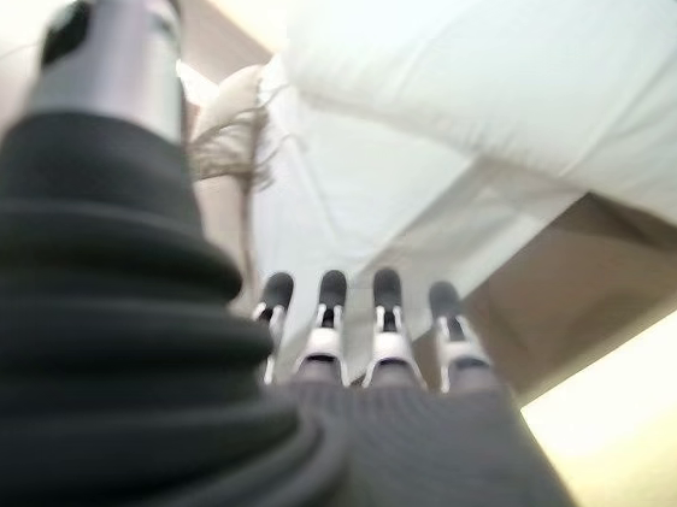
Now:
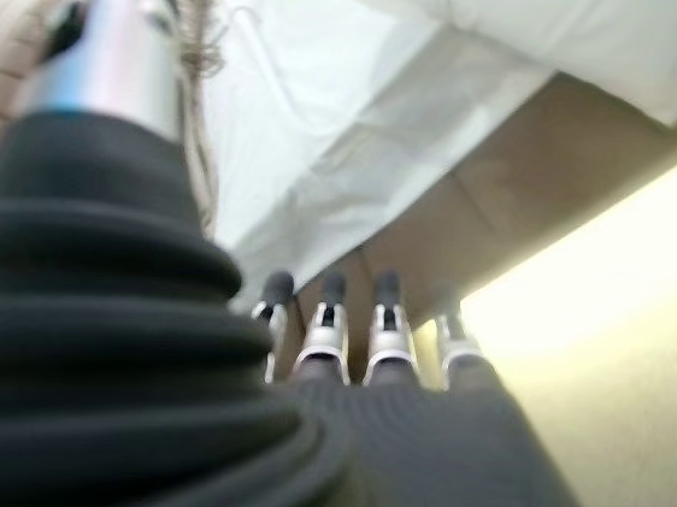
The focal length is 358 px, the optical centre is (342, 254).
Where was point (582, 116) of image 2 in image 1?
[608, 243]
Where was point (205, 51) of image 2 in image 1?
[257, 169]
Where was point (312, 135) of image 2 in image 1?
[351, 257]
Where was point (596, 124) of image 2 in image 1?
[623, 252]
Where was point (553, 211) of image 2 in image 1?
[590, 336]
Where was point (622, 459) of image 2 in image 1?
out of view
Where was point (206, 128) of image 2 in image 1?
[256, 237]
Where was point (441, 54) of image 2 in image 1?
[466, 192]
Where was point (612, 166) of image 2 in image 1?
[645, 294]
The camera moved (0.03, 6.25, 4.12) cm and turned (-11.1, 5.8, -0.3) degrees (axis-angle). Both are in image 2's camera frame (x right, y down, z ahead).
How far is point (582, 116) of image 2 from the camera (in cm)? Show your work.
Match in image 1: (608, 243)
Lens distortion: small
Without the rotation = (608, 243) rotated by (11.1, -5.8, 0.3) degrees = (561, 177)
Shift in y = 177 - 116 = 61 px
Pixels from centre = 177 - 254 = -77 px
Depth = (focal length * move down - pixels from centre * move ahead) / shift = (358 * 6.25 - (-77) * 4.12) / 61 = (2237.5 - (-317.24)) / 61 = 2554.74 / 61 = 41.9 cm
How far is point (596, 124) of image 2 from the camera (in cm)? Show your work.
Match in image 1: (623, 252)
Lens distortion: small
Without the rotation = (623, 252) rotated by (11.1, -5.8, 0.3) degrees = (573, 186)
Shift in y = 186 - 124 = 62 px
Pixels from centre = 186 - 254 = -68 px
Depth = (focal length * move down - pixels from centre * move ahead) / shift = (358 * 6.25 - (-68) * 4.12) / 62 = (2237.5 - (-280.16)) / 62 = 2517.66 / 62 = 40.6 cm
